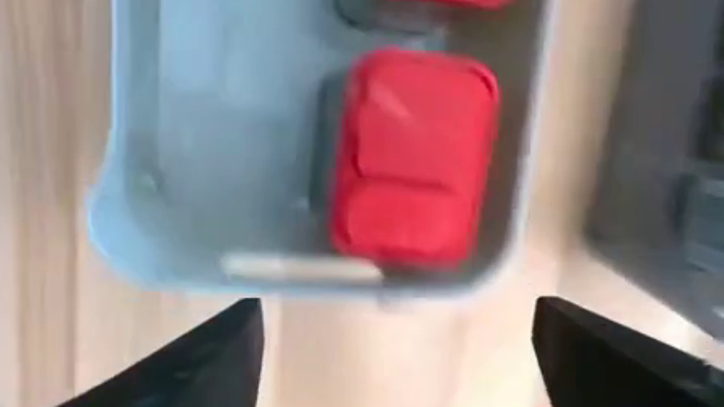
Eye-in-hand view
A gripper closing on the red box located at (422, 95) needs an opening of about 48 millimeters.
